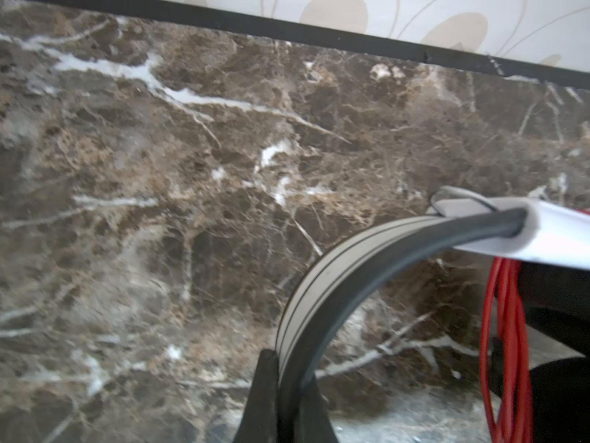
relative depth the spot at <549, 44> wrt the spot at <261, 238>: 77 mm
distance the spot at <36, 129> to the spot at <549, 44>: 412 mm
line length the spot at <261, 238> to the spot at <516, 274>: 130 mm
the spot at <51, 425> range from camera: 127 mm
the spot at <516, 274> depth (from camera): 117 mm
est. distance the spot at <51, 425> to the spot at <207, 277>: 107 mm
